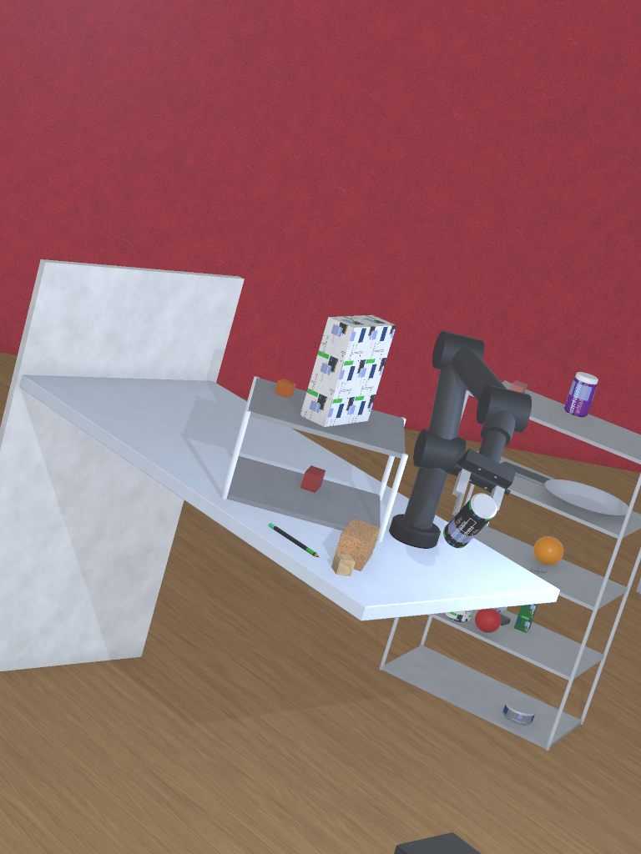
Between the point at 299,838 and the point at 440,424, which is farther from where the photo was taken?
the point at 299,838

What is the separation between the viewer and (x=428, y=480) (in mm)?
3673

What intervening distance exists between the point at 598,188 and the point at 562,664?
3045 millimetres

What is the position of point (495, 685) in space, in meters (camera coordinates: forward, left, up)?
(5.136, -0.495, -0.732)

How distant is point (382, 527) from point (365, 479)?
1.299 ft

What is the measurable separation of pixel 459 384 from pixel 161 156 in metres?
3.435

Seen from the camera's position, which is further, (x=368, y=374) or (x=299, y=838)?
(x=299, y=838)

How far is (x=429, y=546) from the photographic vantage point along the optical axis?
370.0 centimetres

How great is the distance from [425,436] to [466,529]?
0.345 meters

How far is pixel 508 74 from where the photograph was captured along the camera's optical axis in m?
7.122

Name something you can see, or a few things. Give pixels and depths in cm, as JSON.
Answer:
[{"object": "box", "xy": [347, 369], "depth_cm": 362.9}]

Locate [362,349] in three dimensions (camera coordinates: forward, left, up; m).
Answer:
(3.647, -0.085, 0.155)

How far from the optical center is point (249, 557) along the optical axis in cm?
558.9

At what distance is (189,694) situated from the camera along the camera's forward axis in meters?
4.552

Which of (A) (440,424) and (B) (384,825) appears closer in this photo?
(A) (440,424)

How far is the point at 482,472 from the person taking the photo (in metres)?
3.428

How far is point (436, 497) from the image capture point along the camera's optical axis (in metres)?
3.690

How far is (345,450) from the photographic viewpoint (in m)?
6.979
